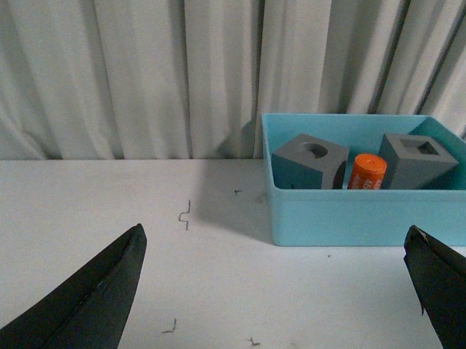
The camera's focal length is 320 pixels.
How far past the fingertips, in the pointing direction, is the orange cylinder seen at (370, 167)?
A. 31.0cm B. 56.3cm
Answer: A. 31.0cm
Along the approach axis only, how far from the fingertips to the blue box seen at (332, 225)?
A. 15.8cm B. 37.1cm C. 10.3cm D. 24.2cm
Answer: D. 24.2cm
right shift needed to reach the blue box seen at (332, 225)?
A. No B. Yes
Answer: B. Yes
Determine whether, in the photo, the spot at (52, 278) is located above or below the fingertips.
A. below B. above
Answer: A. below
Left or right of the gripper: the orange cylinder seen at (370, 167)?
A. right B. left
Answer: A. right
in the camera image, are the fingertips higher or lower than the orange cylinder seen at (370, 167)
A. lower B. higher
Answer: A. lower
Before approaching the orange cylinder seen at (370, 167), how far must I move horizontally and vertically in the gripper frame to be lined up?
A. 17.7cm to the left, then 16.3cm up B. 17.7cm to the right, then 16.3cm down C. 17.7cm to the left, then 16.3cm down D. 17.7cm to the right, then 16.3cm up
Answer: B. 17.7cm to the right, then 16.3cm down
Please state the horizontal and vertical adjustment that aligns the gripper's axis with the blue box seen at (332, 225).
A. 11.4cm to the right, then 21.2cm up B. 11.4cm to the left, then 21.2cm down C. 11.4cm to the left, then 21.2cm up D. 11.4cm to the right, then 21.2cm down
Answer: D. 11.4cm to the right, then 21.2cm down
